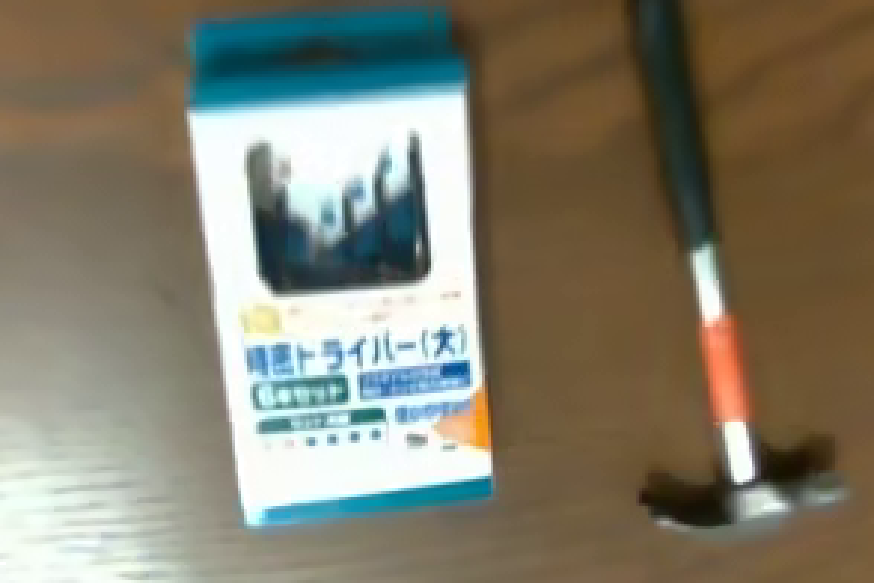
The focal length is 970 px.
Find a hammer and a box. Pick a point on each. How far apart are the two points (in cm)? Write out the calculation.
Hammer: pixel (768, 483), depth ≈ 32.9 cm
Box: pixel (331, 147), depth ≈ 26.8 cm
Difference across the image ≈ 17.8 cm
Depth difference = 32.9 - 26.8 = 6.1 cm
Straight-line distance = sqrt(difference across the image^2 + depth difference^2) = sqrt(17.8^2 + 6.1^2) = 18.8 cm
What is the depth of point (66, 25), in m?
0.28
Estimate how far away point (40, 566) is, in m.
0.31
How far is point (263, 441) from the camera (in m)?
0.28
